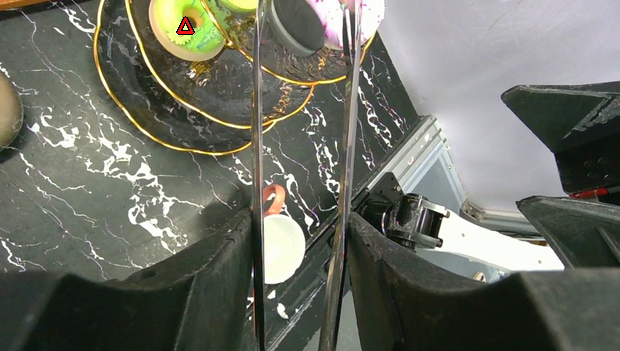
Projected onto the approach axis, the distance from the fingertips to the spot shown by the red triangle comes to 193mm.
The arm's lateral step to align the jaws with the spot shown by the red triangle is 101mm left.
